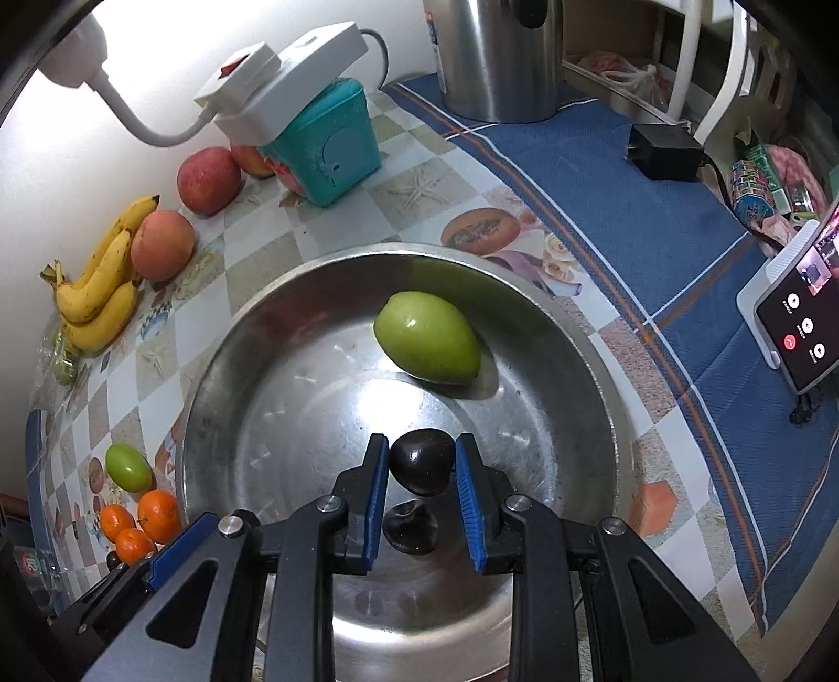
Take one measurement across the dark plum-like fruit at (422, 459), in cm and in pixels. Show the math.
Real size: about 2.8 cm
Edges: (422, 428), (422, 497)
Size in pixels = 497 - 428 = 69 px
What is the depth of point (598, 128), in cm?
21.5
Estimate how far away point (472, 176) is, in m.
0.21
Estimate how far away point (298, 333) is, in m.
0.18
